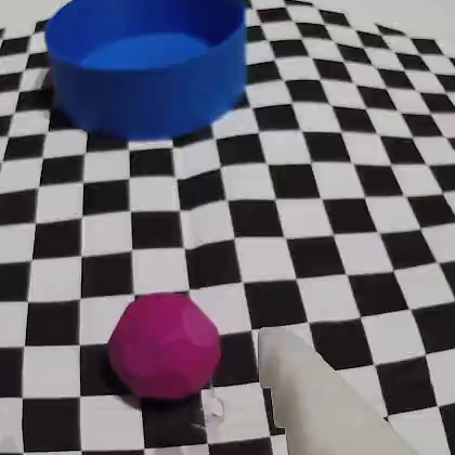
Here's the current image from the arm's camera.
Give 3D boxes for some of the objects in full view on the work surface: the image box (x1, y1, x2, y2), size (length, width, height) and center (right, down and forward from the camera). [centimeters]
magenta polyhedron ball: [108, 295, 221, 400], [2.9, 2.9, 3.2], [-1.9, 4.1, 17.7] cm

